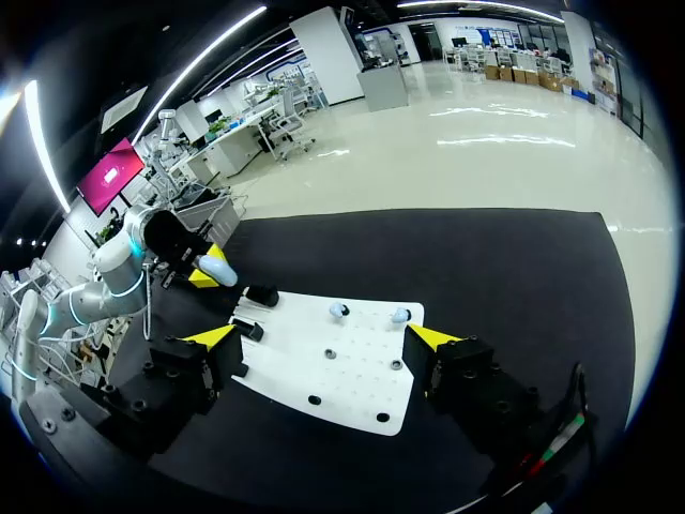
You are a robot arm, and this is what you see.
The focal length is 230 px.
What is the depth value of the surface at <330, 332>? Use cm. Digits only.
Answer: 27.5
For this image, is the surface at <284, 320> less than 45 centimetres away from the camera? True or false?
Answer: True
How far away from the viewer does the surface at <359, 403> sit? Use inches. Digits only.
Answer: 8.0
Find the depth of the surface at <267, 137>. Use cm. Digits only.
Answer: 330.2
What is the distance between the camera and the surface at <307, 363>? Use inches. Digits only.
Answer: 10.1
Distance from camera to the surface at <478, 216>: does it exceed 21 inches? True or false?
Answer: False
